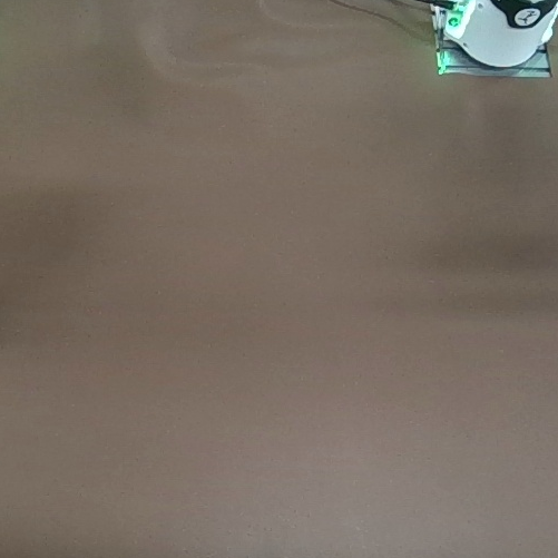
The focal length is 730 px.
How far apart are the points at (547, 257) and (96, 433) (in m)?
0.745
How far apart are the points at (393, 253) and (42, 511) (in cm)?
65.3
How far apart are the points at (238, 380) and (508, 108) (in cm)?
65.5
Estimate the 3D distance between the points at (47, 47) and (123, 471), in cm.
74.0
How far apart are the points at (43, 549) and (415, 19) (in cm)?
106.8
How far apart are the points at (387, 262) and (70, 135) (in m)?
0.554
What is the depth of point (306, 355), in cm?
108.5
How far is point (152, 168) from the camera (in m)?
1.187
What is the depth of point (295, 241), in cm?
114.4
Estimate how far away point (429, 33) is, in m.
1.264
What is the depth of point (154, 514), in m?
1.009
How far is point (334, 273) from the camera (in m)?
1.126
